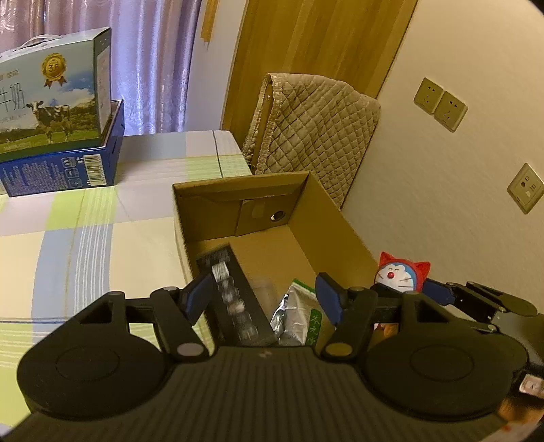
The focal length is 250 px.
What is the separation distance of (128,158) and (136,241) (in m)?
0.231

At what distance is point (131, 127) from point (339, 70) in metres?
1.217

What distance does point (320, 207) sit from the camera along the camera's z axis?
1.265 feet

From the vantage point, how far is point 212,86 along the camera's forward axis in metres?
0.729

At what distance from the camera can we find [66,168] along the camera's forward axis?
369 millimetres

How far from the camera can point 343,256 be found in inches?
13.87

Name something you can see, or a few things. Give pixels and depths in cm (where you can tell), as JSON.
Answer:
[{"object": "checked cloth", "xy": [85, 238], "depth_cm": 35.5}, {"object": "long black box", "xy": [238, 299]}, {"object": "silver-green pouch", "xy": [296, 313], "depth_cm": 29.7}, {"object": "blue box", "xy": [61, 170], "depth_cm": 36.7}, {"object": "open cardboard box", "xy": [238, 185], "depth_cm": 34.8}, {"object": "milk carton", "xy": [51, 102]}]

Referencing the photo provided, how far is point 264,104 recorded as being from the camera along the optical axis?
610 millimetres

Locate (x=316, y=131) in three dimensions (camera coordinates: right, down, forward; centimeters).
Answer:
(14.8, -24.3, 69.5)

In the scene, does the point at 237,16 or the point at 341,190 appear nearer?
the point at 237,16

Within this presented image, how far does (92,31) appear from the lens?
0.266 m

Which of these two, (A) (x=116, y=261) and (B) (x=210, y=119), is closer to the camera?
(A) (x=116, y=261)

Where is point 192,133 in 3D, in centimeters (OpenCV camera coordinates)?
(-18.9, -21.7, 62.6)

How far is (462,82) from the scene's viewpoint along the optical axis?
0.450 metres

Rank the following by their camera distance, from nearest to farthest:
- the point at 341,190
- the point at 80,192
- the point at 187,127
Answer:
1. the point at 80,192
2. the point at 341,190
3. the point at 187,127

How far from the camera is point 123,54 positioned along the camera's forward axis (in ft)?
3.186

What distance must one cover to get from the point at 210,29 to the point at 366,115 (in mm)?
623

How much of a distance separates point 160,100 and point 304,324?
4.553 ft
